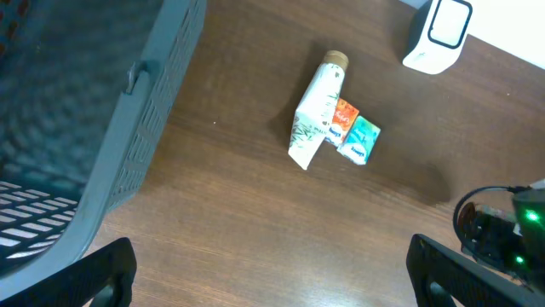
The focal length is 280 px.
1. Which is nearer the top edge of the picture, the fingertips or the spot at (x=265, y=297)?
the fingertips
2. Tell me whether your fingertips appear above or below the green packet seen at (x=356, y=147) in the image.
below
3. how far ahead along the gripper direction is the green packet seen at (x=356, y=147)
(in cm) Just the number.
37.3
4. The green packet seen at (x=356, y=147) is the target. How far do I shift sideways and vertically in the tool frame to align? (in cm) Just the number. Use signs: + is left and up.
(-14.5, -13.3)
